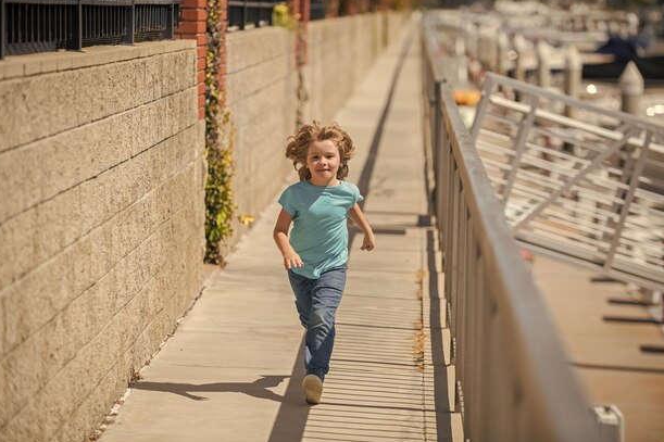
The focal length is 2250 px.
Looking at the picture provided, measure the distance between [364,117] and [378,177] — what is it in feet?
48.8

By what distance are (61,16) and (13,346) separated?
2997mm

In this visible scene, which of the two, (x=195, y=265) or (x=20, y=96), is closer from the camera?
(x=20, y=96)

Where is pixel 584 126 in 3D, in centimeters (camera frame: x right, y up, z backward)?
(209, 78, -1858)

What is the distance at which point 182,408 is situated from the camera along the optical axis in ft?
34.1

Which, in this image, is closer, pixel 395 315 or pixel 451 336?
pixel 451 336

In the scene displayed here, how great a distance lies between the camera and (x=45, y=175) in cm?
810

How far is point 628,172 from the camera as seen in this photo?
1958 cm

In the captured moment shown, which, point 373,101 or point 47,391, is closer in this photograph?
point 47,391

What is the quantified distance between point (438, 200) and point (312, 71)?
1195 cm

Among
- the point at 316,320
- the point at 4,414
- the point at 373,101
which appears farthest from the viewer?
the point at 373,101

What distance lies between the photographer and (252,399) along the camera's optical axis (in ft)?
35.2

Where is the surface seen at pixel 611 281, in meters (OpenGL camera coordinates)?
(3.89, -0.85, -31.31)

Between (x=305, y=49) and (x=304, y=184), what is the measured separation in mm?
19197

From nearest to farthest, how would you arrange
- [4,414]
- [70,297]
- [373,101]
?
[4,414], [70,297], [373,101]

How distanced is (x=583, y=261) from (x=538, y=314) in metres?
15.2

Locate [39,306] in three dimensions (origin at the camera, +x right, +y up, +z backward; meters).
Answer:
(-1.05, -0.31, -8.06)

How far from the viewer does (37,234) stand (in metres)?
8.00

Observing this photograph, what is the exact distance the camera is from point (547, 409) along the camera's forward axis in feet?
13.4

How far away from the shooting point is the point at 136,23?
12957 millimetres

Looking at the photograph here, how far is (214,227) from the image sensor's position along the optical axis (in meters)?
15.9

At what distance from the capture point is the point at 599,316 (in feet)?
89.7

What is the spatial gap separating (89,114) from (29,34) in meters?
0.49
